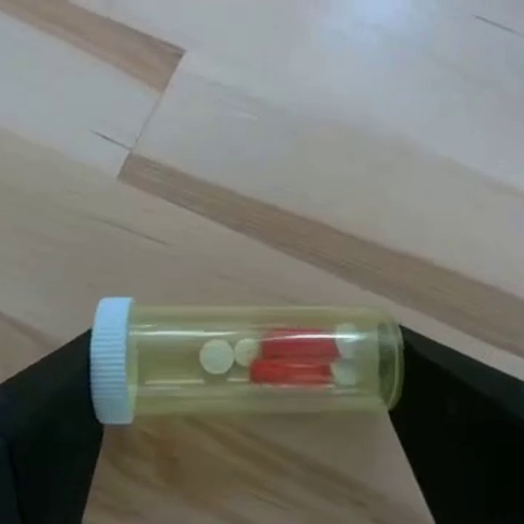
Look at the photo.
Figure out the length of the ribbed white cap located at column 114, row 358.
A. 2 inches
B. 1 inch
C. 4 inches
B

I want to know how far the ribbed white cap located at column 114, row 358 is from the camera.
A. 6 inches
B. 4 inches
B

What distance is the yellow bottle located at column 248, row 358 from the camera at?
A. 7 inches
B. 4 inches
B

